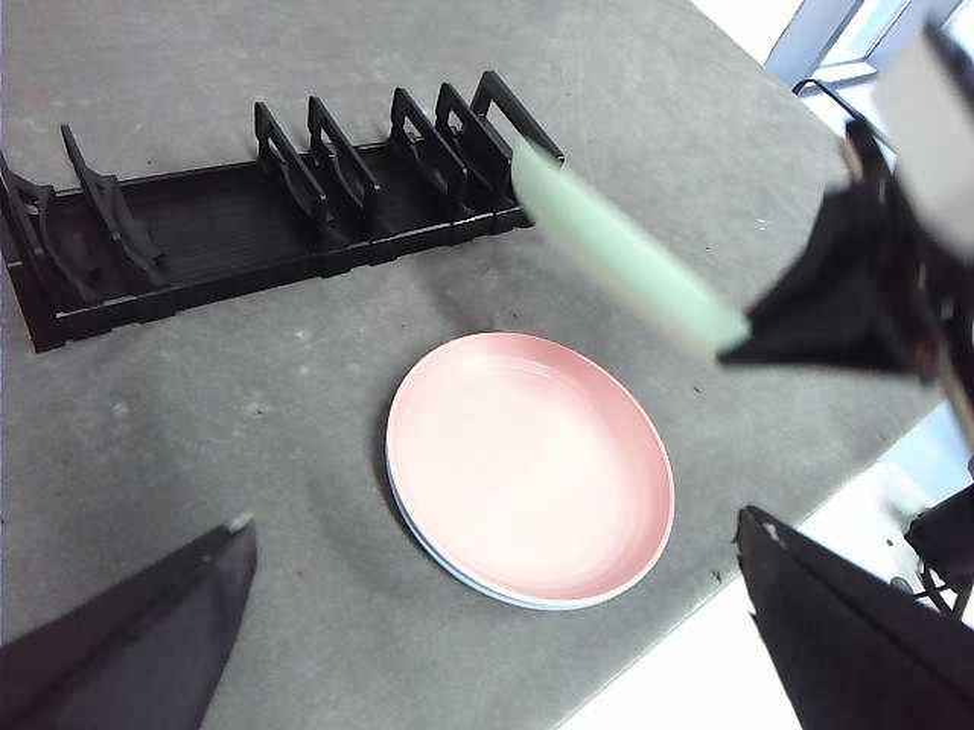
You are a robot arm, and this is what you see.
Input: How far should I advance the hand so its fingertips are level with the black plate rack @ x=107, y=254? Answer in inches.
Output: 14.0in in the pointing direction.
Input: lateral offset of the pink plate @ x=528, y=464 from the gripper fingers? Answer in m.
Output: Should be 0.020m to the right.
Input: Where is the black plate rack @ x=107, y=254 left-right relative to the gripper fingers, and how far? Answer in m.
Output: Estimate: 0.263m to the left.
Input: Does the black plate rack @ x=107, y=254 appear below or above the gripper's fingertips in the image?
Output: In the image, the black plate rack @ x=107, y=254 is above the gripper's fingertips.
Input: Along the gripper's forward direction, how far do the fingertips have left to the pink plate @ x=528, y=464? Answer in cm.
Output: Around 32.6cm forward.
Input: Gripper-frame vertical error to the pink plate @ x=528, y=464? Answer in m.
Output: It's 0.165m down.
